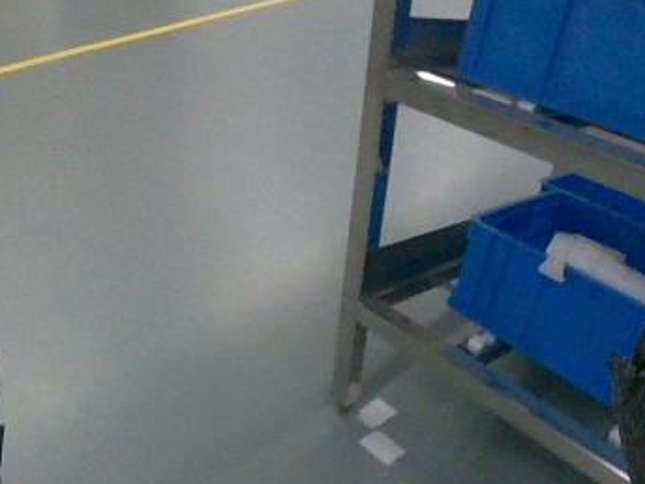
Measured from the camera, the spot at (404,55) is 107 centimeters away.
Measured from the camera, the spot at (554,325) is 119 centimeters away.
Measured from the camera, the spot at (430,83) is 104 centimeters away.
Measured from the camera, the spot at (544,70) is 97 centimeters away.
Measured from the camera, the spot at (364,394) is 152 centimeters away.
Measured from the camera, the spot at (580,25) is 93 centimeters away.
